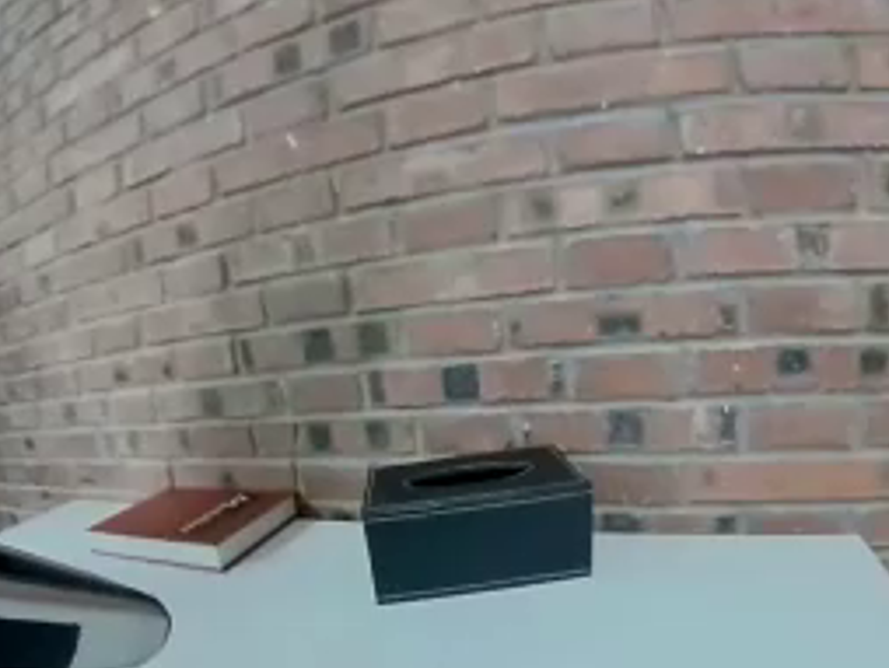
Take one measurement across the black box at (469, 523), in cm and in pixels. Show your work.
True size ≈ 19.0 cm
Opposite edges: (369, 536), (588, 508)
Size in the image = √((588 - 369)² + (536 - 508)²) = 221 px
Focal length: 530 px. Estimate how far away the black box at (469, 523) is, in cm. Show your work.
Distance from the camera = focal length · true size / size in the image = 530 · 19.0 / 221 = 45.6 cm
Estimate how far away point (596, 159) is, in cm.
47.3
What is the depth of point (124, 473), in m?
0.800
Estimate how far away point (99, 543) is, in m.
0.618
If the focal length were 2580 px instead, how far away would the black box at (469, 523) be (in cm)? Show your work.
Distance from the camera = focal length · true size / size in the image = 2580 · 19.0 / 221 = 221.8 cm
